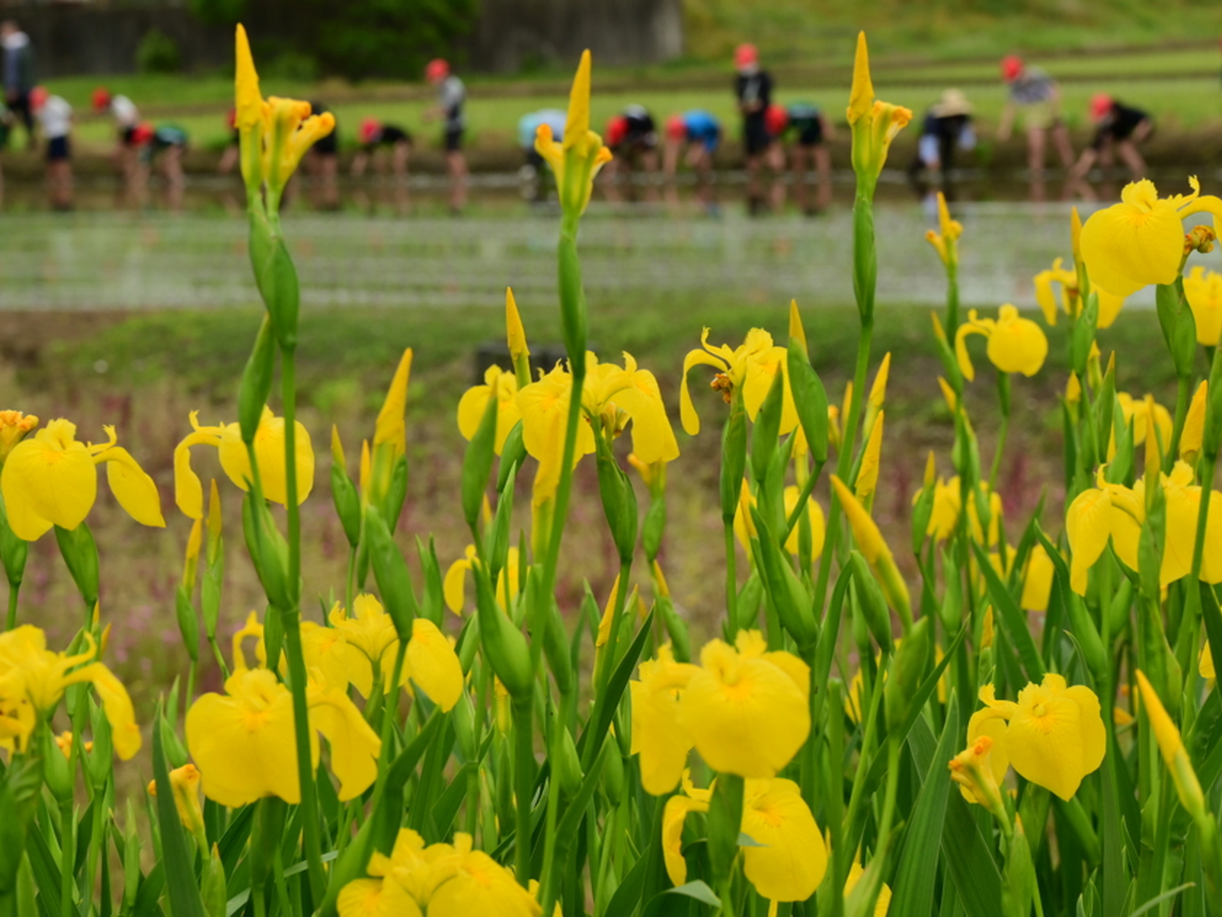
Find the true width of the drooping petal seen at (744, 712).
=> 5.1 cm
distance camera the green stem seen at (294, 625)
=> 105.4 cm
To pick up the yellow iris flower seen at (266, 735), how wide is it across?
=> 9.1 cm
